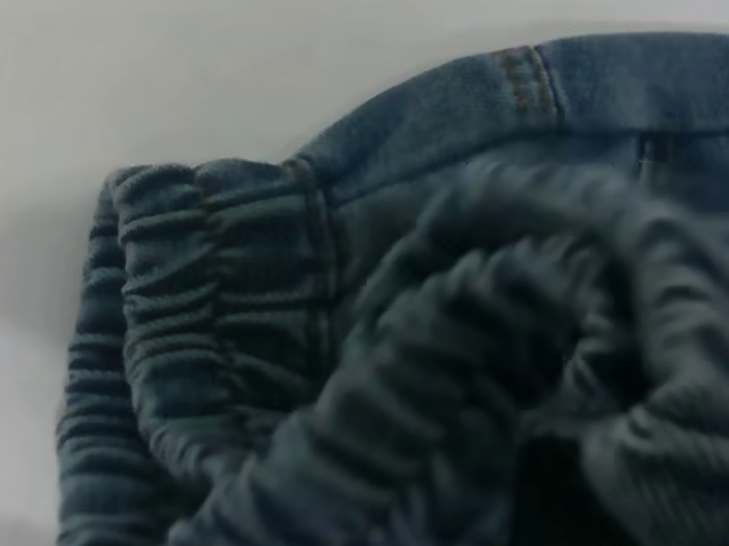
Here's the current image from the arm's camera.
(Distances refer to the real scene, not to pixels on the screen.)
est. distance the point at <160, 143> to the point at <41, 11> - 3.7 centimeters
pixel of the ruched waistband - <211, 317>
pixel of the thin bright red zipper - thin bright red zipper not visible
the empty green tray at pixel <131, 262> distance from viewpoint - not in the image
